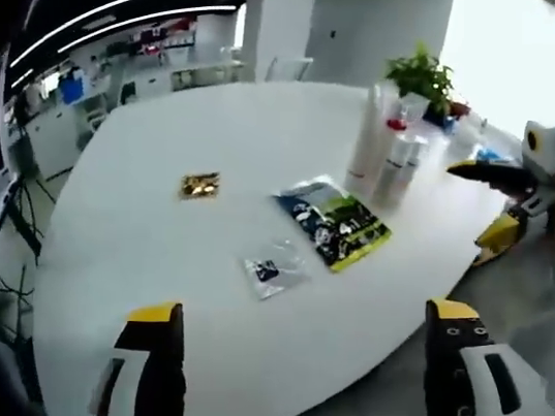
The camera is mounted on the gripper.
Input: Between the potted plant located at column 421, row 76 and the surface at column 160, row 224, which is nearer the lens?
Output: the surface at column 160, row 224
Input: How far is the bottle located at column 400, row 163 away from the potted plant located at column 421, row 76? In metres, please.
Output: 0.843 m
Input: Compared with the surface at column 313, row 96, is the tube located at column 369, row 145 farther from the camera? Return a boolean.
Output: false
